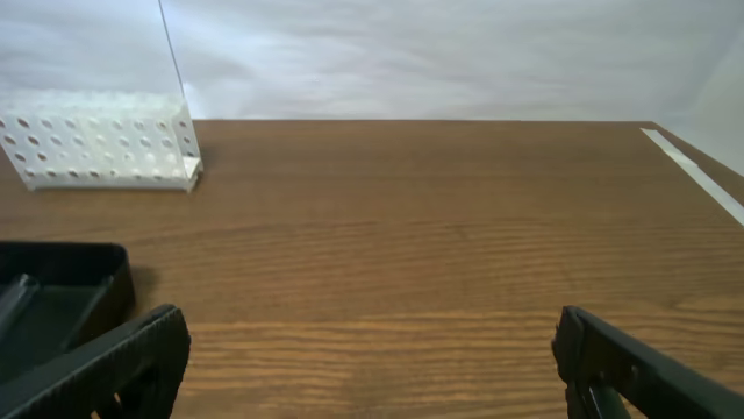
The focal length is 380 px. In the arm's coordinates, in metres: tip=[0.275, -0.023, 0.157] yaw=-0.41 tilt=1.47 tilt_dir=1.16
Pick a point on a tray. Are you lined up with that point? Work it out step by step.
Tray: at (58, 290)
Where the gripper would land if lowered vertically: below the image
Offset right in the image ≈ -0.252 m
Offset up in the image ≈ 0.150 m
Image right, in the arm's axes = (cos(yaw), sin(yaw)) = (cos(-0.41), sin(-0.41)) = (0.917, -0.399)
Image up, in the arm's axes = (-sin(yaw), cos(yaw)) = (0.399, 0.917)
Move = offset right × image right + offset up × image up = -0.252 × (0.917, -0.399) + 0.150 × (0.399, 0.917) = (-0.171, 0.238) m
Target = tip + move = (0.275, -0.023) + (-0.171, 0.238) = (0.104, 0.215) m
Length of the move = √((-0.171)² + 0.238²) = 0.293 m
Lined up (within 0.02 m)? 0.293 ≥ 0.02, so no
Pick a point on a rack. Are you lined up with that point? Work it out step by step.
Rack: at (100, 142)
Where the gripper would land if lowered vertically: below the image
Offset right in the image ≈ -0.287 m
Offset up in the image ≈ 0.301 m
Image right, in the arm's axes = (cos(yaw), sin(yaw)) = (cos(-0.41), sin(-0.41)) = (0.917, -0.399)
Image up, in the arm's axes = (-sin(yaw), cos(yaw)) = (0.399, 0.917)
Move = offset right × image right + offset up × image up = -0.287 × (0.917, -0.399) + 0.301 × (0.399, 0.917) = (-0.143, 0.391) m
Target = tip + move = (0.275, -0.023) + (-0.143, 0.391) = (0.132, 0.368) m
Length of the move = √((-0.143)² + 0.391²) = 0.416 m
Lined up (within 0.02 m)? 0.416 ≥ 0.02, so no
